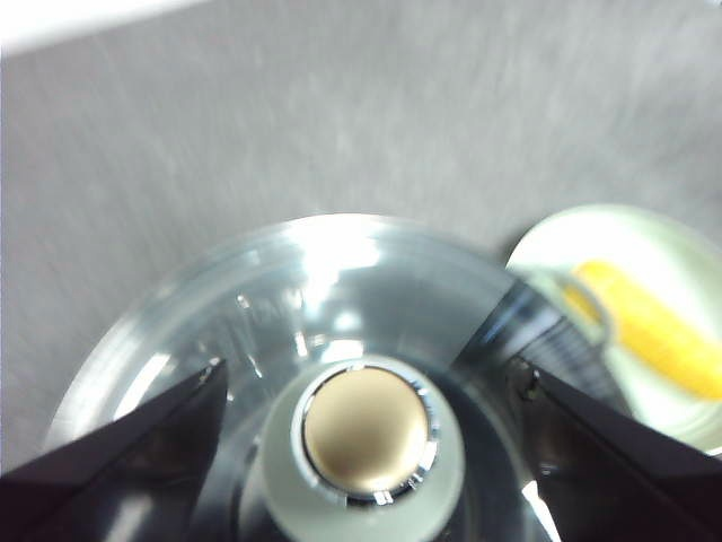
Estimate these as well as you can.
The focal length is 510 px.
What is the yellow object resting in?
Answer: The yellow object is resting in a pale green dish.
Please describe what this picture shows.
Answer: The picture shows a shiny, rounded lid with a knob between two dark gripper fingers, beside a pale green dish holding a yellow object, all on a grey surface.
Depth estimate for the surface at (x=467, y=388), please. I need it in mm. A rough figure will do. Say it as you would aloud.
Answer: two hundred ninety-four millimetres
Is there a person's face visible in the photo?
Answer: No, there is not.
Say which is nearer to the lens: the surface at (x=56, y=197) or the lid knob at (x=367, y=431).
Answer: the lid knob at (x=367, y=431)
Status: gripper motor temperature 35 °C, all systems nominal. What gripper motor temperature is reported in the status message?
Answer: The reported gripper motor temperature is 35 °C.
what is distance of the surface at (x=627, y=465) to the camera
I need it in mm. A rough figure will do. Say it as you would aloud.
Answer: eighty-two millimetres
